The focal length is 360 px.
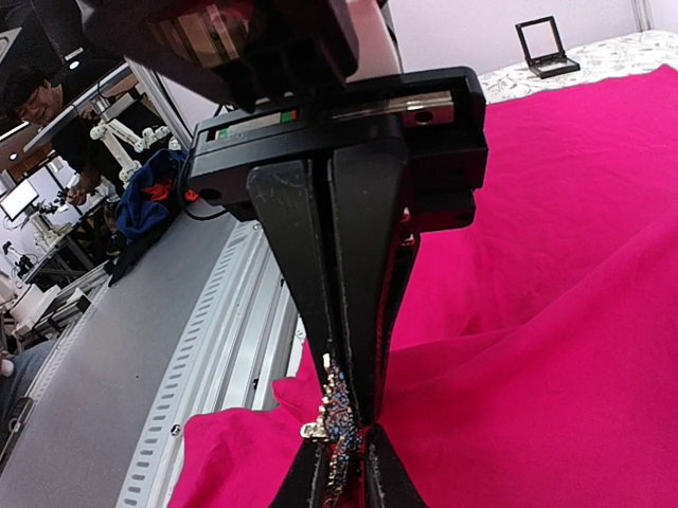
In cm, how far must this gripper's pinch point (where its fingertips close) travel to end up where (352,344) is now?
2.8

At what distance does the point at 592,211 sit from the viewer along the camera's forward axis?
0.214 meters

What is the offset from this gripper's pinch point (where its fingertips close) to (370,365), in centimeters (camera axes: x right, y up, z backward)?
(0.6, 2.2, 0.0)

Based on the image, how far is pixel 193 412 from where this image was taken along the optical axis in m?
0.242

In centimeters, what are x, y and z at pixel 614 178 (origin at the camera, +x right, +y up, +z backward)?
(21.6, 5.8, -22.5)

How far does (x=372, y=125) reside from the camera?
0.319ft

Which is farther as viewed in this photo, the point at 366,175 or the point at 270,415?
the point at 270,415

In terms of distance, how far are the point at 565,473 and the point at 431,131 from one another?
14.4 cm

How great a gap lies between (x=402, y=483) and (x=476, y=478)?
0.300ft

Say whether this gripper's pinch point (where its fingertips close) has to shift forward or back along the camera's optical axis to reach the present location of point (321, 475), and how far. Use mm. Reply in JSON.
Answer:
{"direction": "back", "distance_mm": 28}

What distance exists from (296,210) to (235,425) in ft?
0.559

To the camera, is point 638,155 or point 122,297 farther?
point 122,297

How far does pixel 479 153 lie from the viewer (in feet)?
0.357

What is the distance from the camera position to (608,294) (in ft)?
0.513

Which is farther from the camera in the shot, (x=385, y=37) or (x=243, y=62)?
(x=385, y=37)

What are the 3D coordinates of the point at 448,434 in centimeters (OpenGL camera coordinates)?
(4.8, -8.2, -14.3)

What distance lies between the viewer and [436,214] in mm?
136

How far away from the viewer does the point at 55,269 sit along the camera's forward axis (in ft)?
8.653

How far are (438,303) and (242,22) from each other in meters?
0.203

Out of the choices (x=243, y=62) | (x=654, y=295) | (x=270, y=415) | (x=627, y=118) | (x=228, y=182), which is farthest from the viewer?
(x=627, y=118)

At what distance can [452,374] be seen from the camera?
6.25 inches

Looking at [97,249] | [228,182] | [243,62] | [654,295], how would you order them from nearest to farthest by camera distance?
[243,62], [228,182], [654,295], [97,249]

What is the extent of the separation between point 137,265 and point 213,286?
1.061 ft

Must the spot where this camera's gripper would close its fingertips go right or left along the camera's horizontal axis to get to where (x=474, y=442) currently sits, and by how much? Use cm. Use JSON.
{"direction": "right", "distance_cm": 5.8}

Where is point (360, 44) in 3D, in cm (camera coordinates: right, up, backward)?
(0.6, 5.9, -9.1)

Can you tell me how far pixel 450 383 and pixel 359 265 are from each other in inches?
3.84

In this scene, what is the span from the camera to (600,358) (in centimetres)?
14.0
